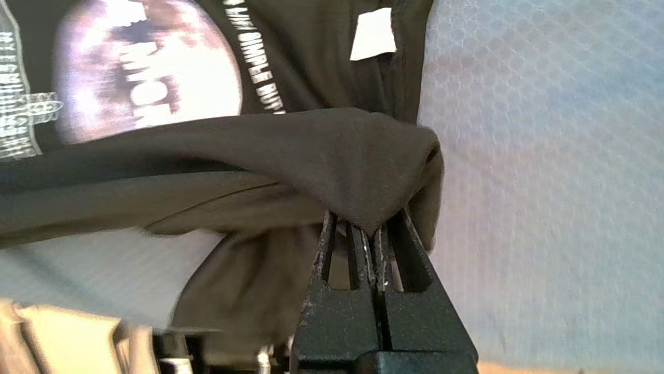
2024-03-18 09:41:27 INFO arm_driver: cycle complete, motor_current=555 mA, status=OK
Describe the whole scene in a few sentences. A black gripper reaches in from the bottom and holds a bunched part of a dark garment. The garment has a light round print and white lettering, and a small white tag shows near the top. Around it is a pale blue-grey surface, with blurry tan and dark shapes at the lower left.
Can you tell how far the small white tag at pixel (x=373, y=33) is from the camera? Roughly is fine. roughly 185 mm
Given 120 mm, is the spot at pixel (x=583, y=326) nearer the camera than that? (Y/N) N
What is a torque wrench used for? A torque wrench is used to tighten a bolt or nut to a set torque.
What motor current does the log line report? The log line reports a motor current of 555 mA.
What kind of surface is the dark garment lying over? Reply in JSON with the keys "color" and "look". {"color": "pale blue-grey", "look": "flat with a fine mesh-like pattern"}
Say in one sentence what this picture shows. A black gripper is pinching a fold of a dark printed garment over a pale surface.
